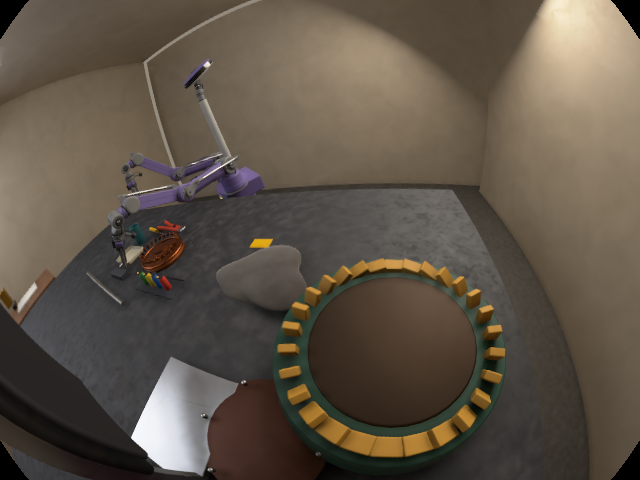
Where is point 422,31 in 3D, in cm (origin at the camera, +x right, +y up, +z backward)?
(121.4, 247.0, -168.6)

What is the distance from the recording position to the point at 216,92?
2.63 meters

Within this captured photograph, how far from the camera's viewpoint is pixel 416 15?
1.56 meters

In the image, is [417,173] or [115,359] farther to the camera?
[417,173]

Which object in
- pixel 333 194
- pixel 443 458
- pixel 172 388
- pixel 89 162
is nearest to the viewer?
pixel 443 458

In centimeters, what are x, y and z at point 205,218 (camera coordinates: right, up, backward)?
(-61.3, 11.5, -111.0)

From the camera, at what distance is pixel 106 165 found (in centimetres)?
205.8

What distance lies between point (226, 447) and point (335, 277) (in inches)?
16.93

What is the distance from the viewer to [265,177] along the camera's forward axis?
133.65 inches

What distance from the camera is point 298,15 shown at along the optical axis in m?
1.83

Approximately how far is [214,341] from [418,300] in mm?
500

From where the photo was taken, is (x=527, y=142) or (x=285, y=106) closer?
(x=527, y=142)

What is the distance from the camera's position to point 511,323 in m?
0.40

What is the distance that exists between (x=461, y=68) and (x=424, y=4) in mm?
941

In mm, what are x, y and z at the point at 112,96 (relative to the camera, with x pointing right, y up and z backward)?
(-3036, 2099, -1838)

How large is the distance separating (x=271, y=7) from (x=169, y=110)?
238.0 centimetres

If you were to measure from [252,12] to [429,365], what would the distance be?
12.156 feet

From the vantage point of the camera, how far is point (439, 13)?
1455 millimetres

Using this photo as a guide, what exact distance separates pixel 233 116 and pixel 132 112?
174.7 cm

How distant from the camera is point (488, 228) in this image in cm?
192.7

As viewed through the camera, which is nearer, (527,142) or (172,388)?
(172,388)

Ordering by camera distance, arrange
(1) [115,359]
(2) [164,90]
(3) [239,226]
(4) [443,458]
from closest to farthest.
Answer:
1. (4) [443,458]
2. (1) [115,359]
3. (3) [239,226]
4. (2) [164,90]

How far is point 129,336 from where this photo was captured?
1.706 feet
